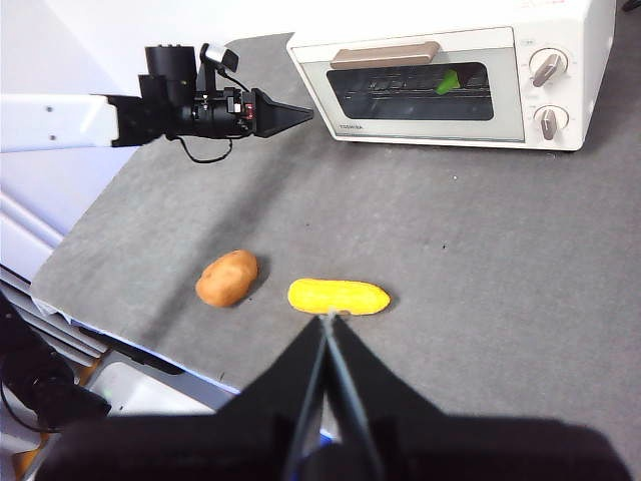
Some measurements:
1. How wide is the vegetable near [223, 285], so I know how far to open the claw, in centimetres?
6.3 cm
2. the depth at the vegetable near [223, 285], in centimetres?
61.7 cm
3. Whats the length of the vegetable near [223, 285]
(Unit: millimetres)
92 mm
